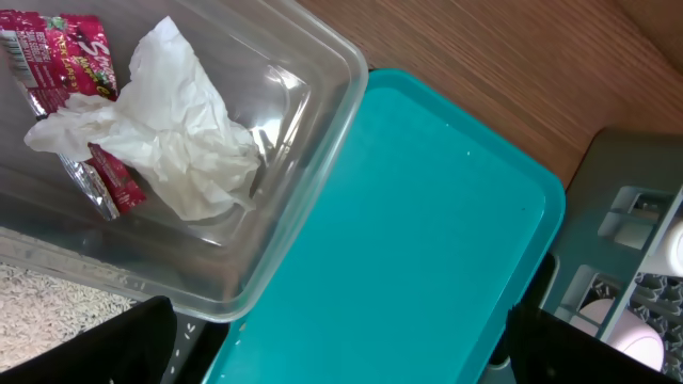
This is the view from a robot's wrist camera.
<question>Where is the white tissue relative to my fingertips, in my own frame? I need it in centimeters.</question>
<answer>It needs 12.2 cm to the left, 0.6 cm up and 16.5 cm forward.</answer>
<question>to reach the red wrapper @ (56,47) the gripper should move how much each direction in its frame
I need it in centimeters.</question>
<answer>18.3 cm to the left, 5.9 cm up and 16.7 cm forward from the fingertips.</answer>
